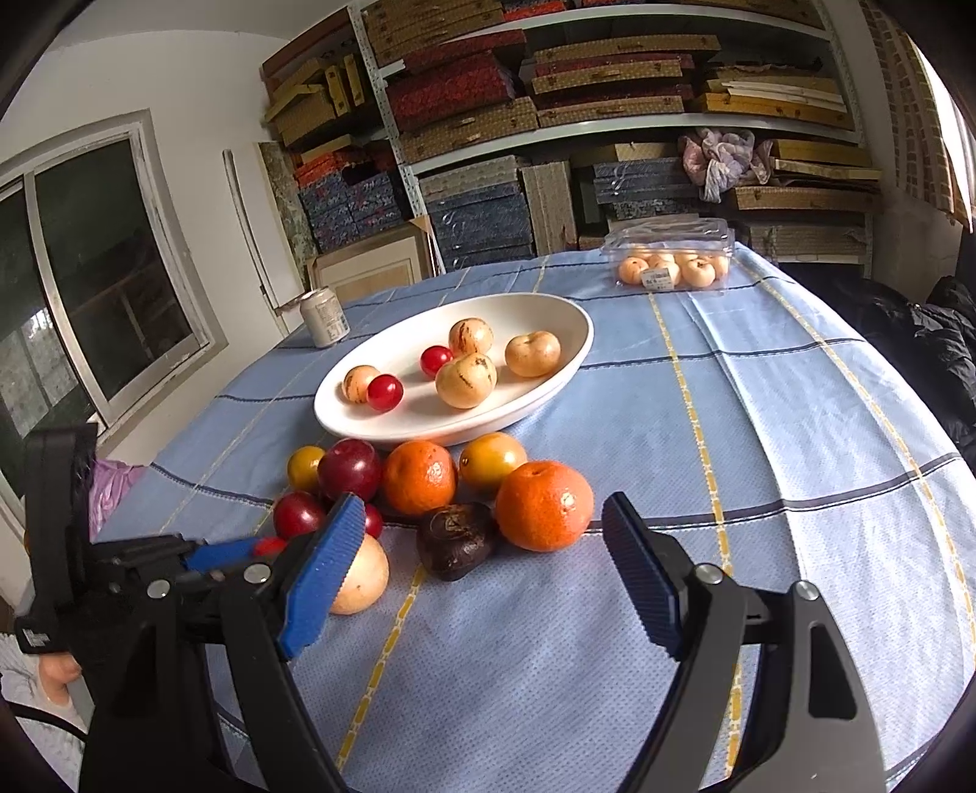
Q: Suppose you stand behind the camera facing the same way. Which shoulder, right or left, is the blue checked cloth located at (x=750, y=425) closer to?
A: right
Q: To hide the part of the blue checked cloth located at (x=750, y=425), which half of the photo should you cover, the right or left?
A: right
